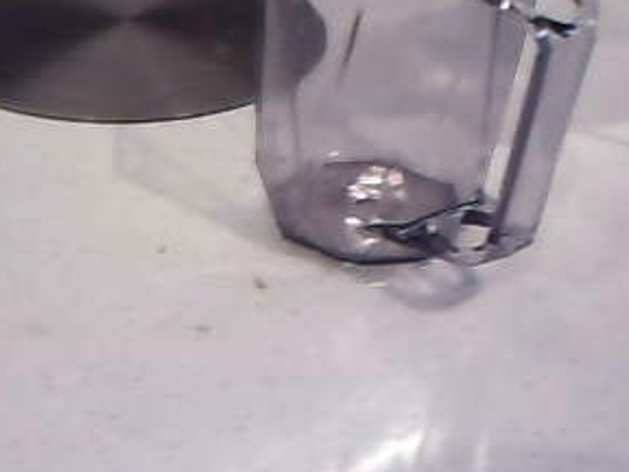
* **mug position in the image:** x=418, y=53
